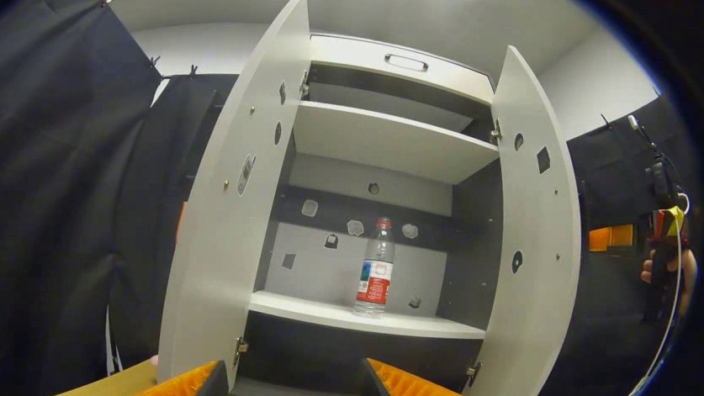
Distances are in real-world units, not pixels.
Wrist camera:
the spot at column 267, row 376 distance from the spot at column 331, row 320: 24 centimetres
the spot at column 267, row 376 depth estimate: 45 centimetres
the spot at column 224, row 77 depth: 100 centimetres
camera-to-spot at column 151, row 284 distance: 70 centimetres
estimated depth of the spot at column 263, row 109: 30 centimetres
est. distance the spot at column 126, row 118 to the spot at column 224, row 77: 48 centimetres
